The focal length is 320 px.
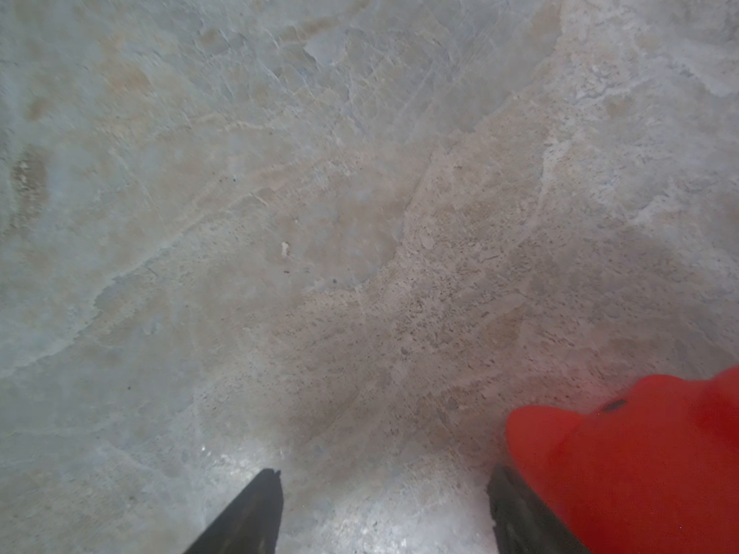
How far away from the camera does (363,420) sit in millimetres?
120

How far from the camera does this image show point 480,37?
0.137 metres

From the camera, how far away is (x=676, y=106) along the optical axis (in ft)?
0.450

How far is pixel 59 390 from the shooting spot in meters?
0.118

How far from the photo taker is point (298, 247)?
0.126m

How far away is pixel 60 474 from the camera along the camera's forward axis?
115mm

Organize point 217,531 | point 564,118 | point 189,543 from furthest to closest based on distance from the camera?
1. point 564,118
2. point 189,543
3. point 217,531

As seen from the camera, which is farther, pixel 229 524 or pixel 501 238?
pixel 501 238

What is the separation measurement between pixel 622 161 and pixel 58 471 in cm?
24.3

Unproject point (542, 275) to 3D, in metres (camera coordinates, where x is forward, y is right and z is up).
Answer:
(0.128, 0.071, 0.000)

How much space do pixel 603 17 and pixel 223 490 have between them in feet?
0.774

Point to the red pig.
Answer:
(692, 466)

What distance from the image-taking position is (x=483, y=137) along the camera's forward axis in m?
0.133

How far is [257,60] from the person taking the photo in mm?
133

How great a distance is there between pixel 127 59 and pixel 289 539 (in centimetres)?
17.7

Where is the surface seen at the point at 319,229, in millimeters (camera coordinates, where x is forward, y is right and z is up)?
(127, -19, 17)

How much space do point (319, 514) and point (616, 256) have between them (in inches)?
5.99
